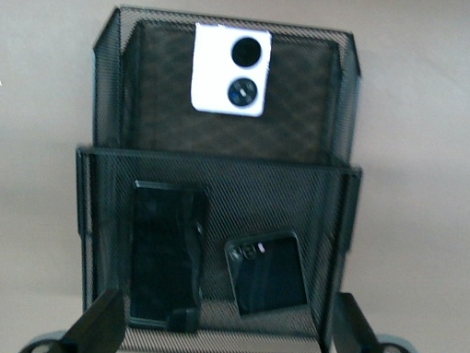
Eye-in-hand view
<question>How wide is the pale lilac phone at (232, 69), so I know how far to open the claw, in cm? Tell me briefly.</question>
<answer>7.8cm or so.</answer>
<question>The pale lilac phone at (232, 69) to the small squarish black phone at (267, 273), how far, in cm? Tell me briefly.</question>
<answer>I'd say 20.8cm.</answer>
<question>width of the small squarish black phone at (267, 273), in cm? Tell me briefly.</question>
<answer>Best guess: 7.1cm.</answer>
